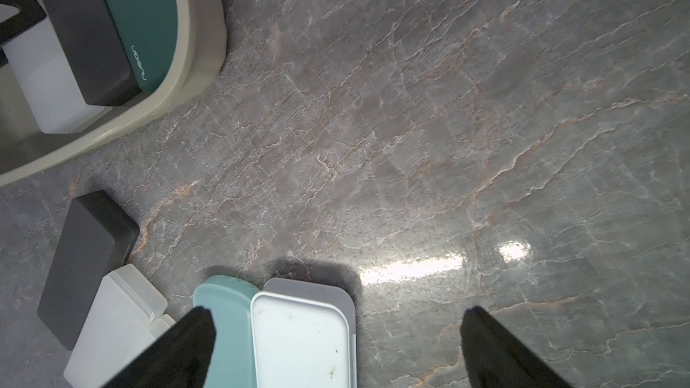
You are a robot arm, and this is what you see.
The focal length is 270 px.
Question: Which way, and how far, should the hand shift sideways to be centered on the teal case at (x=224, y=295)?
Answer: left by 4.1in

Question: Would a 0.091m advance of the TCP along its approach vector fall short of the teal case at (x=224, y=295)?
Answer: yes

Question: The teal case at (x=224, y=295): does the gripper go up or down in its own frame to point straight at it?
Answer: down

